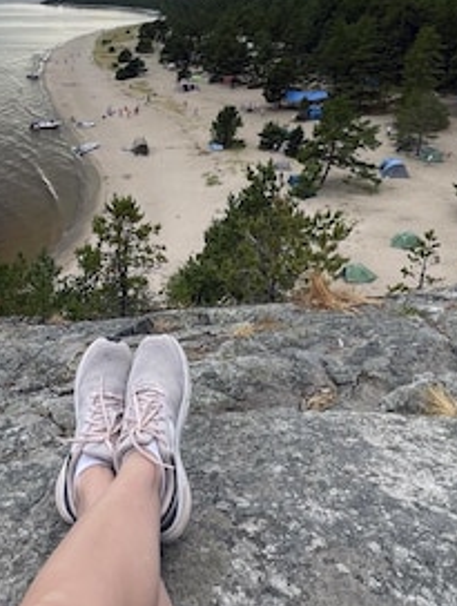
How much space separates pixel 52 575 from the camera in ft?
8.03

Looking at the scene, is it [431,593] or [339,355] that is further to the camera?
[339,355]

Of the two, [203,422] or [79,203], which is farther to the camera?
[79,203]

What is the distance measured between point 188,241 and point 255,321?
24.2 meters

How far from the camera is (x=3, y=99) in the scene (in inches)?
2387

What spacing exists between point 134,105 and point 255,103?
13.3m

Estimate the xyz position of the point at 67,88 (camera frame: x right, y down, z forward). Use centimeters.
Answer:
(-2030, -2711, 6824)

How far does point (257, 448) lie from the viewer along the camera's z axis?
403 centimetres

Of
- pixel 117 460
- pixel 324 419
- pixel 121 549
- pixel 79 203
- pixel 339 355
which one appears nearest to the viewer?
pixel 121 549

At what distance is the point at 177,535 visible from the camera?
125 inches

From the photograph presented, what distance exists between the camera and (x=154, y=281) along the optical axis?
26.9m

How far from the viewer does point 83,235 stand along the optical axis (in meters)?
31.2

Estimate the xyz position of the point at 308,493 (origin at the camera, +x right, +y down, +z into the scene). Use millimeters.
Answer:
(396, 948, 3585)

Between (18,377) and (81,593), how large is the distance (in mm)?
4182

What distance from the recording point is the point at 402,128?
43423mm

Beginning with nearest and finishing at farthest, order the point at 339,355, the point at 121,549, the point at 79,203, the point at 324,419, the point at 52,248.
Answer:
the point at 121,549 < the point at 324,419 < the point at 339,355 < the point at 52,248 < the point at 79,203

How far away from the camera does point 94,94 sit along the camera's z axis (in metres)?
65.2

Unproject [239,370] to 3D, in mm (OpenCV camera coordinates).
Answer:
(64, 519, 5498)

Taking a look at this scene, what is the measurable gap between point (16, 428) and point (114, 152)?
43323 mm

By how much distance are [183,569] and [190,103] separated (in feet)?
207

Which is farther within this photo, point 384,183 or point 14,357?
point 384,183

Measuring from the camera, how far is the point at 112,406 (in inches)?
156

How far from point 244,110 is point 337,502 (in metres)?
59.8
